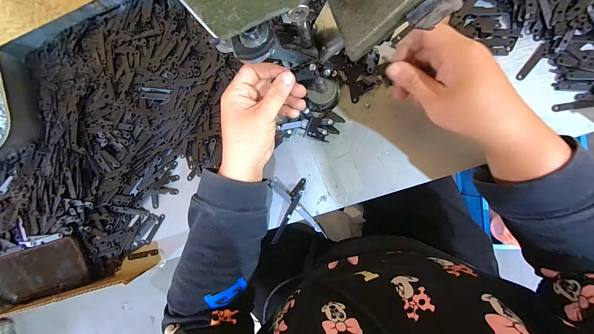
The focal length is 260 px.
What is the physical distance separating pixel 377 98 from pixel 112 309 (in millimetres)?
1725

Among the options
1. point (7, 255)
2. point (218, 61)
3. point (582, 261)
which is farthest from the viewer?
point (7, 255)

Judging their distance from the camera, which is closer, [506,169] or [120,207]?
[506,169]

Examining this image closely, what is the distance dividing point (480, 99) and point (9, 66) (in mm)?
610

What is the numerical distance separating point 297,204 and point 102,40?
383 millimetres

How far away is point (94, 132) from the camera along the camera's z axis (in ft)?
1.243

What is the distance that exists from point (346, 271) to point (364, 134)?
194 millimetres

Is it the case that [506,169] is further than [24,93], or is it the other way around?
[24,93]

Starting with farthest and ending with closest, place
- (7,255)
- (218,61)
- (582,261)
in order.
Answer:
(7,255)
(218,61)
(582,261)

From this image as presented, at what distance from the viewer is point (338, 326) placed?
10.68 inches

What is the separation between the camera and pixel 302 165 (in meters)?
0.345

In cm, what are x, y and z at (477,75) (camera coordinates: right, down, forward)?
(14.2, -7.2, 20.3)

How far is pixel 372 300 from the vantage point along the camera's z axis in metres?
0.292

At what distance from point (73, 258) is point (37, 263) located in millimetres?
70

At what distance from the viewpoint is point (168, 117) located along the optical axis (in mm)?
370

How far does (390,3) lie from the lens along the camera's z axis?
147mm

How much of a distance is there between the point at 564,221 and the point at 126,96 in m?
0.524

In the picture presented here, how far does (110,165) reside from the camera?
0.383 metres

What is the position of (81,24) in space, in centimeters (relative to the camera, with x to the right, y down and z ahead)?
(-33.2, -21.9, 39.6)

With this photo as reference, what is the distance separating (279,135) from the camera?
348 millimetres

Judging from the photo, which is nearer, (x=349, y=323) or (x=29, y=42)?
(x=349, y=323)

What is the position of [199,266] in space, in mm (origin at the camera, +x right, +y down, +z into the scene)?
(-109, 112, 290)

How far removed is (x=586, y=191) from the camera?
0.698 feet
